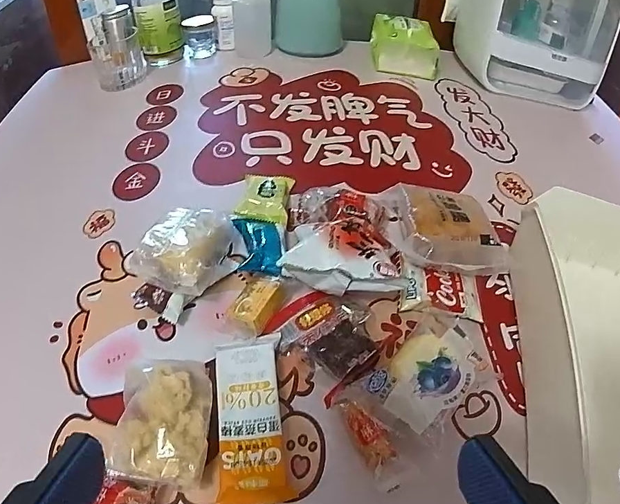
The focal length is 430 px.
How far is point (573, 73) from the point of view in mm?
562

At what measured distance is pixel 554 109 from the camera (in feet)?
2.062

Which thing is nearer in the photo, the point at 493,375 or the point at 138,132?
the point at 493,375

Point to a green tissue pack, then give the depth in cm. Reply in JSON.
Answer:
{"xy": [407, 46], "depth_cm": 59.6}

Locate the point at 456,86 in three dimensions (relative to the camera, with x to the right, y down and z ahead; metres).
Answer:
(0.238, -0.274, 0.628)

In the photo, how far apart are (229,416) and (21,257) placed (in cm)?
28.8

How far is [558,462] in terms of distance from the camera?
0.706 feet

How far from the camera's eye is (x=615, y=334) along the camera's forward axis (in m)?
0.340

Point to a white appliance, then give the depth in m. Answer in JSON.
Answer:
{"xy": [535, 22], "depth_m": 0.526}

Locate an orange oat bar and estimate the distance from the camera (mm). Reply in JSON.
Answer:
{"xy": [250, 424], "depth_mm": 261}

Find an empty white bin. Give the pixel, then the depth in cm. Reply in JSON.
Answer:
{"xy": [618, 334], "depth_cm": 34.1}

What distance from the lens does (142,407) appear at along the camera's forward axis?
0.248 metres

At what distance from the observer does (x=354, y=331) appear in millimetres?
309

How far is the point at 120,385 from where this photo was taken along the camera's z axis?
29.0 centimetres

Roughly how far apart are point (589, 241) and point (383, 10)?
1.905 feet

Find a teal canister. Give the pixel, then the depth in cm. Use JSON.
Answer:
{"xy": [308, 15], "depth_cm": 59.9}

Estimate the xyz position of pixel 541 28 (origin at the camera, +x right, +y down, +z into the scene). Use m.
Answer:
(0.365, -0.365, 0.533)

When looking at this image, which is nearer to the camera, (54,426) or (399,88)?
(54,426)

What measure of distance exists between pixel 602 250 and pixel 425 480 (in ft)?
0.994

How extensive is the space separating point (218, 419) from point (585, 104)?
77.7cm

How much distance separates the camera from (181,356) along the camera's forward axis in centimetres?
30.9

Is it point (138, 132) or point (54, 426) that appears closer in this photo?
point (54, 426)
